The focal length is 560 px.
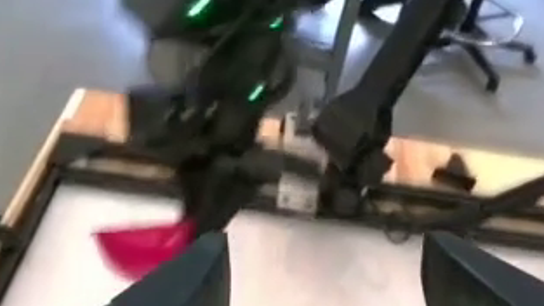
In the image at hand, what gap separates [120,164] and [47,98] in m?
1.565

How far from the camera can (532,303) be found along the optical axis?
74mm

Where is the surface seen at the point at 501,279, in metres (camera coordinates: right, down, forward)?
(0.034, 0.019, 0.082)

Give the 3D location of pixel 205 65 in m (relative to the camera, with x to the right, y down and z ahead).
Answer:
(-0.046, -0.061, 0.393)

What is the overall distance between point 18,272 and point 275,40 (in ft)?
1.331

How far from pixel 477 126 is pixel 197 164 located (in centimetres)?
200.0

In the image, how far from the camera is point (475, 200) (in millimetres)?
776

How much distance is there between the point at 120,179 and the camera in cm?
73.6

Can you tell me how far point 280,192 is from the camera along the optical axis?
74.0cm

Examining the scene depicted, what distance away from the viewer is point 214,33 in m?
0.392

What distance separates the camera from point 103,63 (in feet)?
7.840

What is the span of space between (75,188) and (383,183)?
41.2 cm

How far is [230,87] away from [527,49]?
2.677m

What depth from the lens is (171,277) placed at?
8.4 cm

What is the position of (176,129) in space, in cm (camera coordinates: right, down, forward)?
(-6.8, -1.6, 39.8)

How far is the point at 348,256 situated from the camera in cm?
71.5

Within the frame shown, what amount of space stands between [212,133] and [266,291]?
306 mm

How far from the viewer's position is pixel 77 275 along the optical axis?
63.1cm
